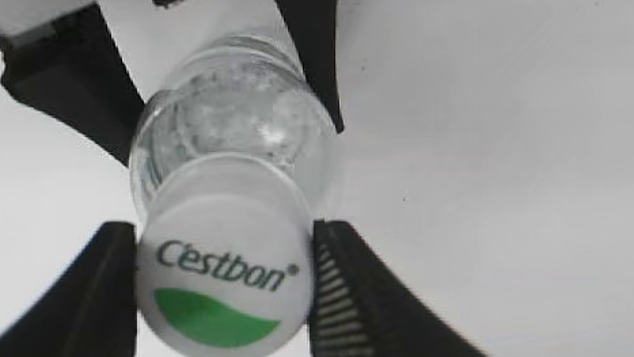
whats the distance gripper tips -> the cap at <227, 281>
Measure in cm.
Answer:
~1.2 cm
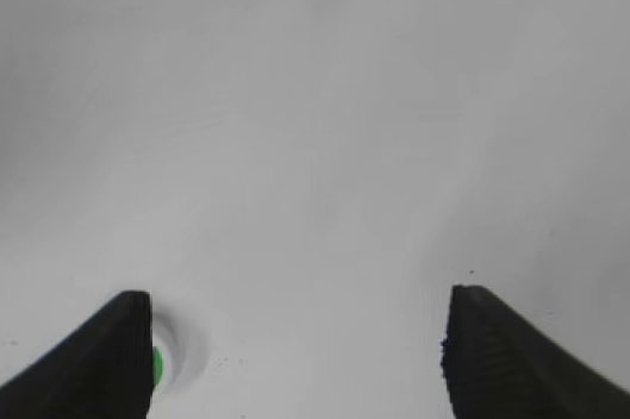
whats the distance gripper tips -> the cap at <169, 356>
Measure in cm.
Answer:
~10.8 cm
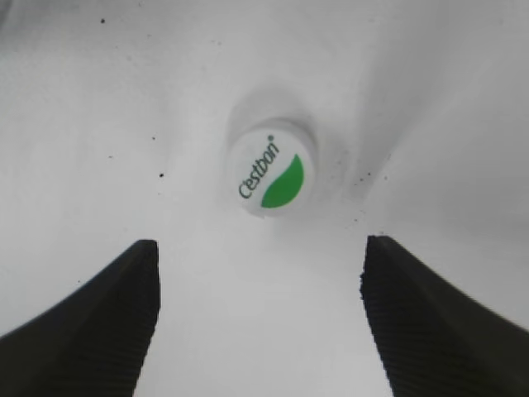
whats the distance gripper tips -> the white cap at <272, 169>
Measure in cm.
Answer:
~3.1 cm
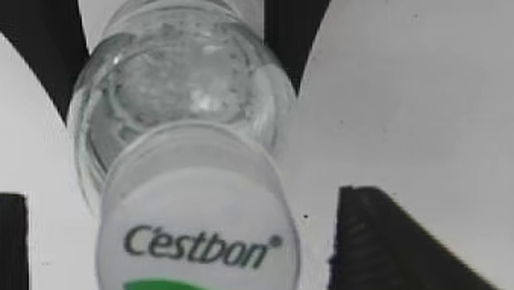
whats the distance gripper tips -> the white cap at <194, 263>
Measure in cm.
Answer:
~0.9 cm
